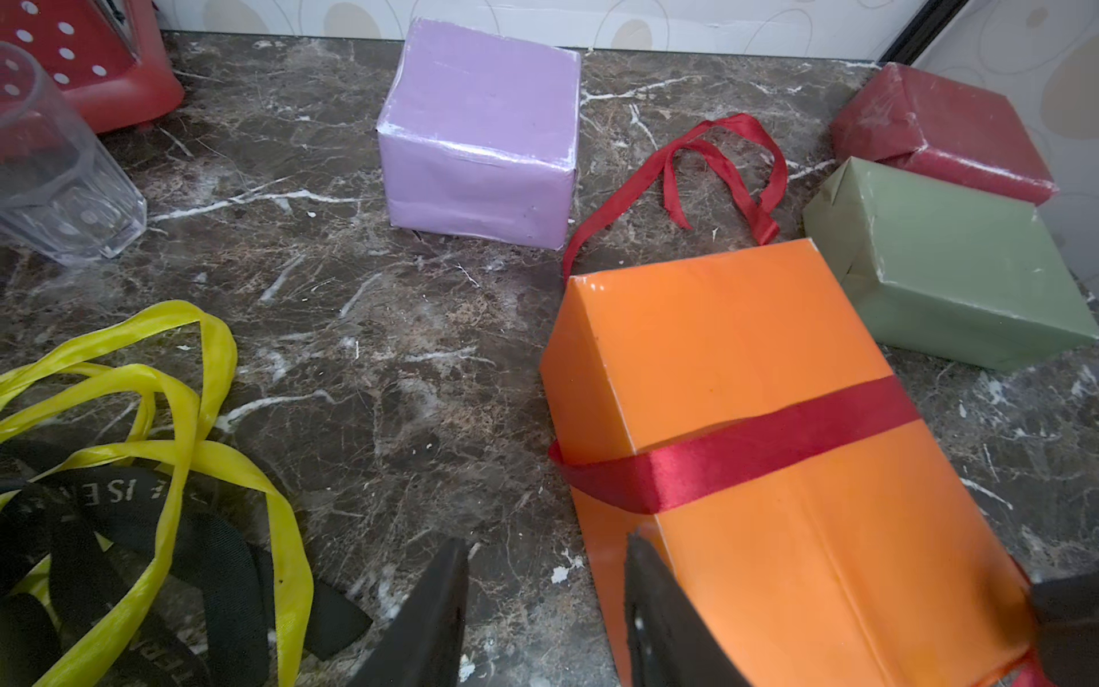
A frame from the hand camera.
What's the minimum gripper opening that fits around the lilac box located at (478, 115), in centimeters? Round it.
13
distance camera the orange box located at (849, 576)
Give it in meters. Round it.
0.13
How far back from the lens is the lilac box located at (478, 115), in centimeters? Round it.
26
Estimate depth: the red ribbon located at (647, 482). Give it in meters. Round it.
0.14
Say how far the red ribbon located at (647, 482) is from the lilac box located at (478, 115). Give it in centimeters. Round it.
24
